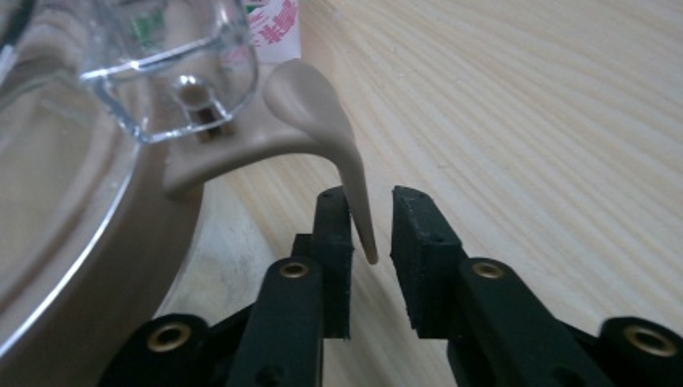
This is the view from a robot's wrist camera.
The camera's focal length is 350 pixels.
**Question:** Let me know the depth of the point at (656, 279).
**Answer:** 4.7 inches

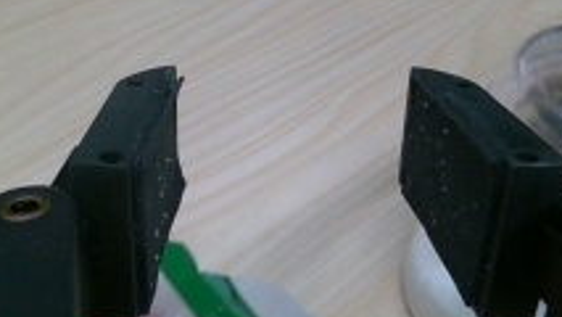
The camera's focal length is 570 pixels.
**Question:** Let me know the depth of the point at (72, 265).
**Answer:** 2.4 inches

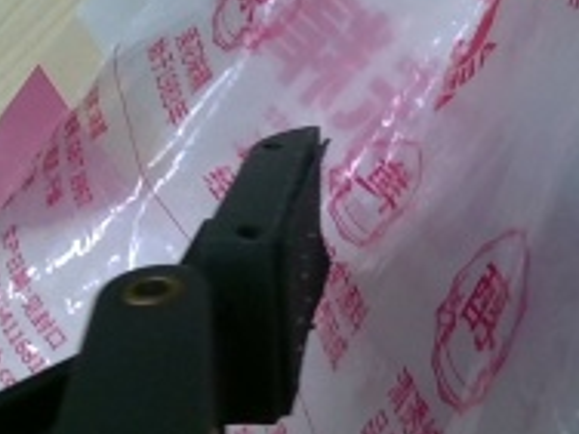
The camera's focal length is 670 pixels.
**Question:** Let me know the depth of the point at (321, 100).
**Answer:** 5.0 inches

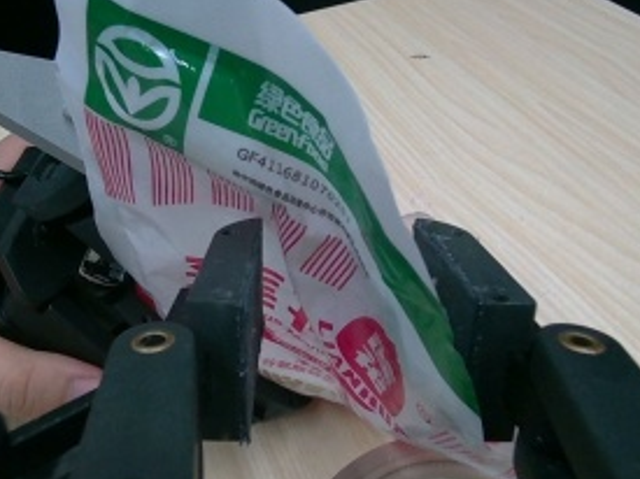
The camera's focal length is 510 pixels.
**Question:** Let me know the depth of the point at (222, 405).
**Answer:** 2.9 inches

